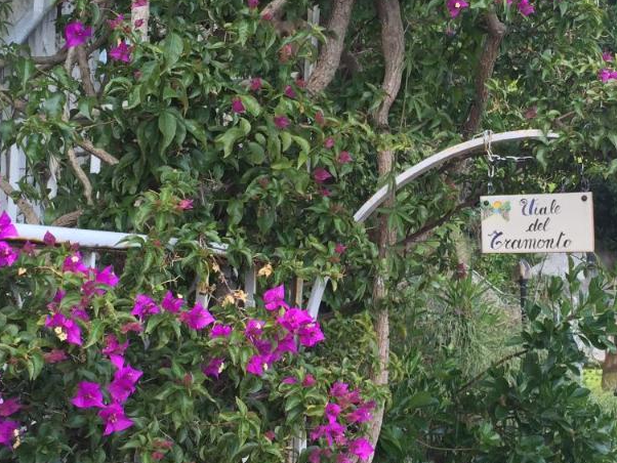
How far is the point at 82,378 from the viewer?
1346mm

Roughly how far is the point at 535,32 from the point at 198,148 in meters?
1.23

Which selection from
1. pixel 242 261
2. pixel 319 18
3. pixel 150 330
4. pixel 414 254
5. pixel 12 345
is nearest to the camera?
pixel 12 345

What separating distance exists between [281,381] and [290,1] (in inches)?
36.0

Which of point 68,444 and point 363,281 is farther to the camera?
point 363,281

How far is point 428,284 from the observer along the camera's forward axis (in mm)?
2927

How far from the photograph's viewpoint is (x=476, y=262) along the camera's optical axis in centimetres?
516

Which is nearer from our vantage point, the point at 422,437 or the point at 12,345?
the point at 12,345

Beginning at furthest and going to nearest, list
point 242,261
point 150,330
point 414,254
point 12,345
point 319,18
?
point 414,254 → point 319,18 → point 242,261 → point 150,330 → point 12,345

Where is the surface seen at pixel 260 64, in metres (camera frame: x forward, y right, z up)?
(1.89, -0.10, 0.35)

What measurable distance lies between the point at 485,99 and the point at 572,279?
61cm

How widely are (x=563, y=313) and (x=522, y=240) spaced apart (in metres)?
0.66

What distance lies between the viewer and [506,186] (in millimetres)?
2598

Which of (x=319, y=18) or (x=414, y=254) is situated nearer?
(x=319, y=18)

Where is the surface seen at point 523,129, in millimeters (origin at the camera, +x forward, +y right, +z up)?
(2169, 539, 257)

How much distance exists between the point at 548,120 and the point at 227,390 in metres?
0.97

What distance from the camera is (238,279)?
1.90 metres

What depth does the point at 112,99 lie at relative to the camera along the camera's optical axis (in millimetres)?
1799

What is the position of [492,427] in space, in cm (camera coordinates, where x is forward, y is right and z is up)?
(264, 56, -60)

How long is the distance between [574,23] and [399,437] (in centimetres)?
125

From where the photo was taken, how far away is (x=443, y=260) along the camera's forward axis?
3103 millimetres

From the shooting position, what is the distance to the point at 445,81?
2.74 metres

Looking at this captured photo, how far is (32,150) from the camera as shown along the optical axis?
1687 mm
